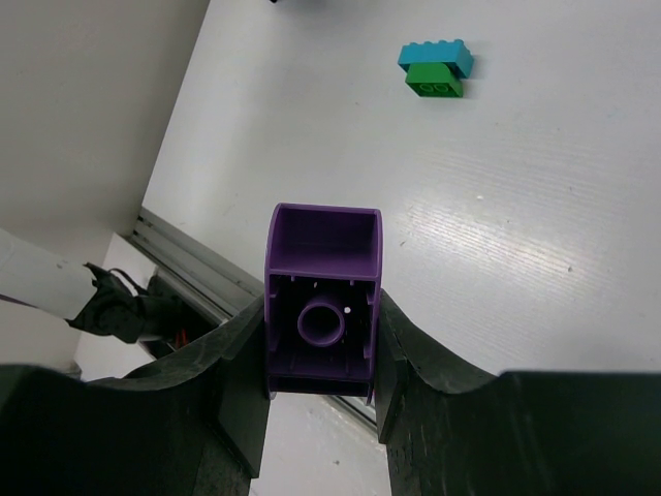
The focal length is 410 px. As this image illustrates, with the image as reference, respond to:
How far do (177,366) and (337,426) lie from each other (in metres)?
0.359

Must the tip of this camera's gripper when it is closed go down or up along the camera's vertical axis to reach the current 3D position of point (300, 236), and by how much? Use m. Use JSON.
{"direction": "up", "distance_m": 0.022}

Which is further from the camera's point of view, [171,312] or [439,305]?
[171,312]

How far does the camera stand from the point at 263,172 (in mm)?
542

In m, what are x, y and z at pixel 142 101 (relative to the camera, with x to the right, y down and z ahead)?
(-0.363, -0.264, 0.739)

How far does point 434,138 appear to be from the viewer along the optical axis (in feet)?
1.281

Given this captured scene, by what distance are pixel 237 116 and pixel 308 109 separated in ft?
0.491

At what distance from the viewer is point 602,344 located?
0.919 ft

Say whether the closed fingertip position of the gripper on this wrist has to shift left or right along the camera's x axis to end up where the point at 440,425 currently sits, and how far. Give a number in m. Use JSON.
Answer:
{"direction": "right", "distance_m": 0.018}

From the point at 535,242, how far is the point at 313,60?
0.362 meters

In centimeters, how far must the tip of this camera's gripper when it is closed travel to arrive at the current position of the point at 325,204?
32.2

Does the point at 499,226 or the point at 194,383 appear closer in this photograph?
the point at 194,383

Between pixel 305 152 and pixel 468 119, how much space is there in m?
0.206

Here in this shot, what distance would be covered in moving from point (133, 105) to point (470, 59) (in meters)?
0.617

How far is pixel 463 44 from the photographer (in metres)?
0.359

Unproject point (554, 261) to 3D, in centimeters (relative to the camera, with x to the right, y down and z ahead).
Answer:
(16.4, 1.3, 30.8)

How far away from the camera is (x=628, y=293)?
27.5 cm

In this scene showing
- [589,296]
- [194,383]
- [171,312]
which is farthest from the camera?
[171,312]

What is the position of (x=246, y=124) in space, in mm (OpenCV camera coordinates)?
(-135, -175, 587)

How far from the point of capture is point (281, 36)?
1.870 feet

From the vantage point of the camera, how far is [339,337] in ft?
0.390

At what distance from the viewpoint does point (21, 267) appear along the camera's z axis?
418 millimetres

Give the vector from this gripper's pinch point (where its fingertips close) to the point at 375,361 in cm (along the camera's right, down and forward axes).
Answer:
(1.6, 1.3, -3.5)

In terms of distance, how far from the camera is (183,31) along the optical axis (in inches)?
29.64

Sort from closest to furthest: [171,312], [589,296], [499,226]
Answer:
[589,296]
[499,226]
[171,312]

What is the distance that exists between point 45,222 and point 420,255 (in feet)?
2.173

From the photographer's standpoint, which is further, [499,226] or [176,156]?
[176,156]
